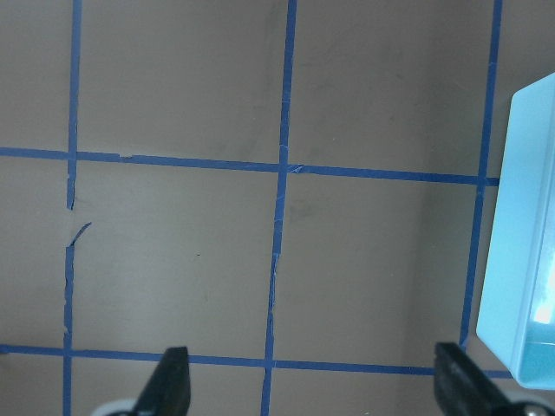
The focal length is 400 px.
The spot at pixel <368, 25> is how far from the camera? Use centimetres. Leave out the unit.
46.0
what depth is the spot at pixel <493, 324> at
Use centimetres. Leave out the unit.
45.2
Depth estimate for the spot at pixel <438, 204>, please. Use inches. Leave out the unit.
19.0
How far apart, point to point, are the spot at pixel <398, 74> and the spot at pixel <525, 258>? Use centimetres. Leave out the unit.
24.2
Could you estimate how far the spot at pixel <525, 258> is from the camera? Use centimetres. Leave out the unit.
40.5
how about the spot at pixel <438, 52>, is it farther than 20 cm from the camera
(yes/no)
yes
